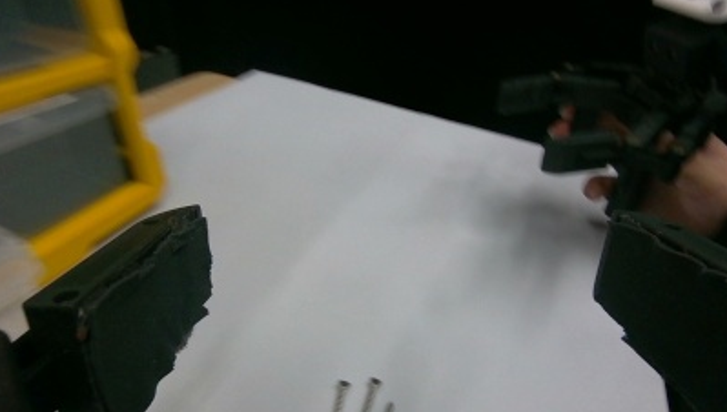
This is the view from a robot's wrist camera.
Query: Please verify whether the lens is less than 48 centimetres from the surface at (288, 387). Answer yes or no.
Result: yes
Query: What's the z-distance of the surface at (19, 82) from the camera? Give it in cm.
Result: roughly 21.0 centimetres
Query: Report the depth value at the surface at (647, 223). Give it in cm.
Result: roughly 8.0 centimetres
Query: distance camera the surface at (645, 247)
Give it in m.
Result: roughly 0.077 metres
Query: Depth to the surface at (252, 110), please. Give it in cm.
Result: roughly 46.7 centimetres
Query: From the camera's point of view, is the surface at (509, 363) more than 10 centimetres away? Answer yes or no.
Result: yes
